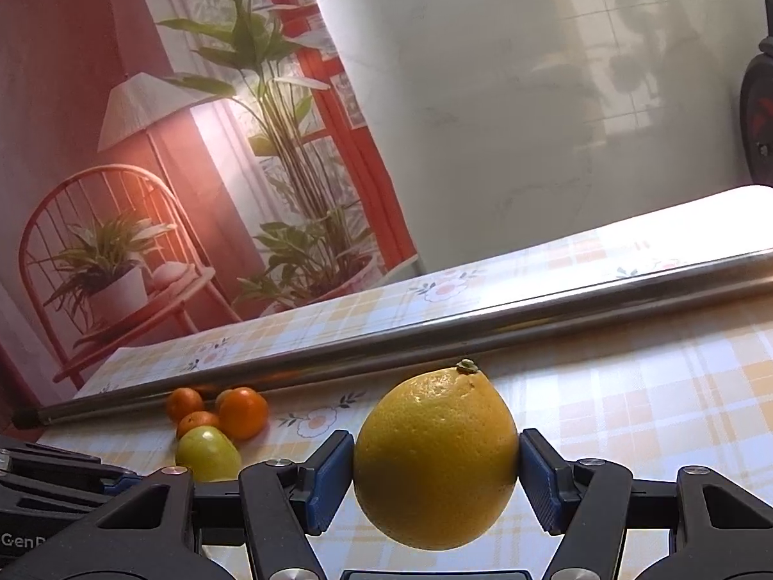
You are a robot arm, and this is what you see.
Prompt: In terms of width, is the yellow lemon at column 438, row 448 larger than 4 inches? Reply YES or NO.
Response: NO

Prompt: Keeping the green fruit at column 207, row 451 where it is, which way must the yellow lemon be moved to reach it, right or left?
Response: left

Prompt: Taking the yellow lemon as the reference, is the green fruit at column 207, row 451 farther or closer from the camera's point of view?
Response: farther

